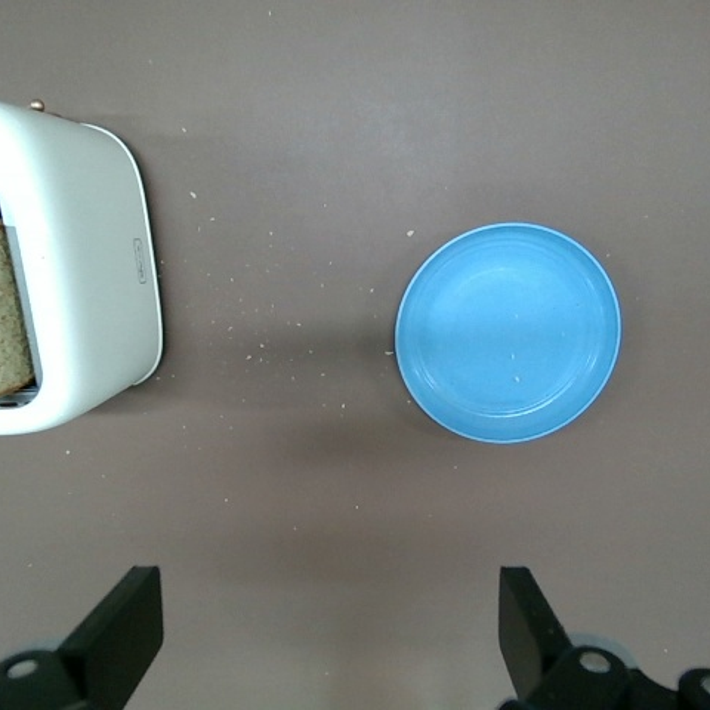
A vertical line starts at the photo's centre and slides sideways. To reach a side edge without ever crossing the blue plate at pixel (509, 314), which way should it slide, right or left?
Left.
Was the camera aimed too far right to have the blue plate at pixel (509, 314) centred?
No.
